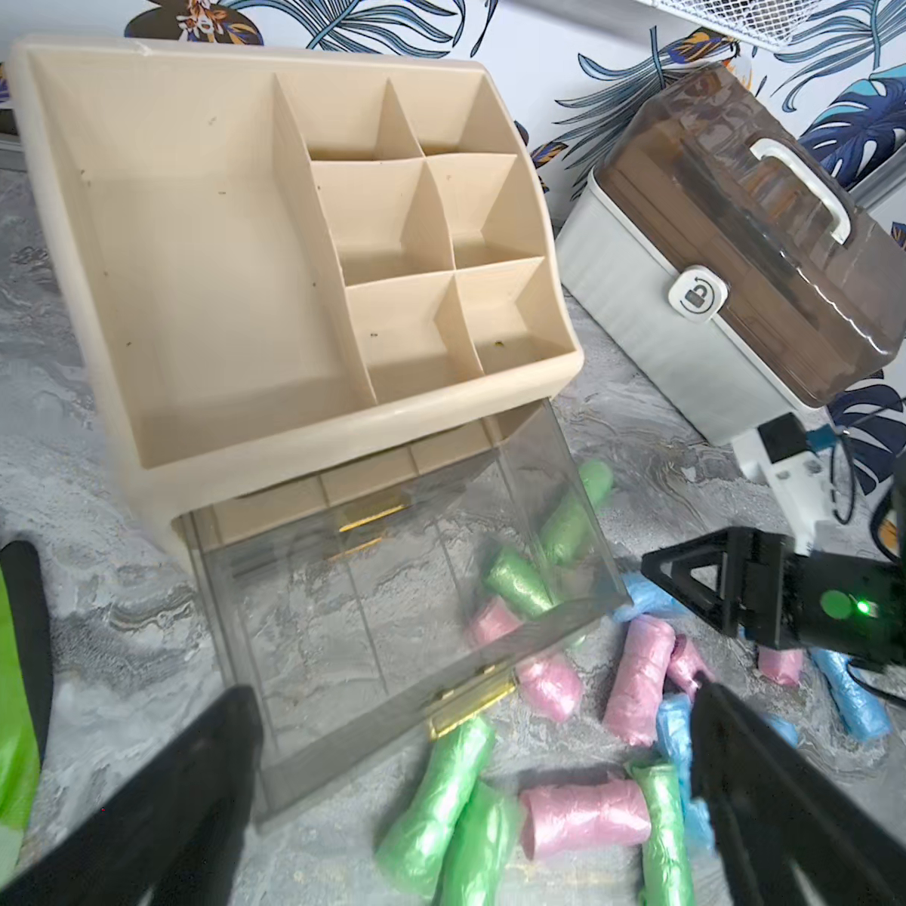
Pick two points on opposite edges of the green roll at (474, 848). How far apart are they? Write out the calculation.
Physical size ≈ 4.1 cm
Endpoints: (452, 840), (508, 860)
Size in the image = √((508 − 452)² + (860 − 840)²) = 59 px
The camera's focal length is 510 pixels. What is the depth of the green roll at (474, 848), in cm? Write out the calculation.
Depth = focal length × physical size ÷ size in the image = 510 × 4.1 ÷ 59 = 35.4 cm
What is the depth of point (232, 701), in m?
0.089
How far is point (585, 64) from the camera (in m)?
0.527
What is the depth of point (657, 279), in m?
0.533
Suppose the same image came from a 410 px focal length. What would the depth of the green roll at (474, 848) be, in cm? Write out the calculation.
Depth = focal length × physical size ÷ size in the image = 410 × 4.1 ÷ 59 = 28.5 cm
